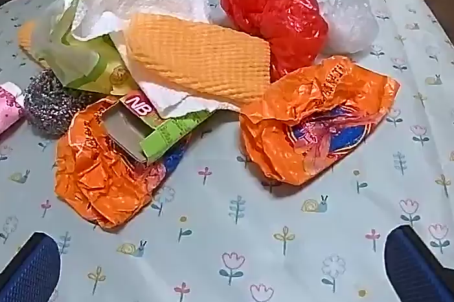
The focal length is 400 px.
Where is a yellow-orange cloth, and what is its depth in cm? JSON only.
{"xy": [204, 58], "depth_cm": 33.1}
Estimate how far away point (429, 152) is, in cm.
29.8
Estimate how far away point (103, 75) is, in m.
0.314
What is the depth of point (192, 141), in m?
0.335
